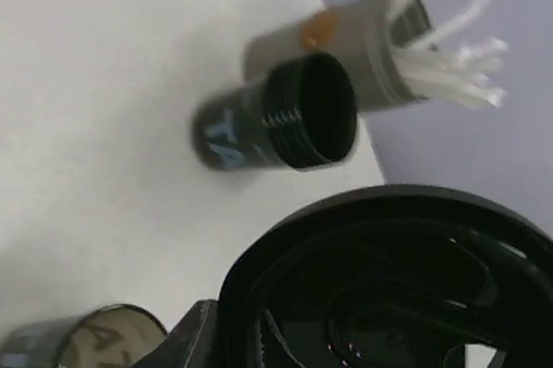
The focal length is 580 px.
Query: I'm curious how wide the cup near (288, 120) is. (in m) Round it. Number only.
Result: 0.07
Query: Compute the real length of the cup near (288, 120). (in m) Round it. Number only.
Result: 0.14
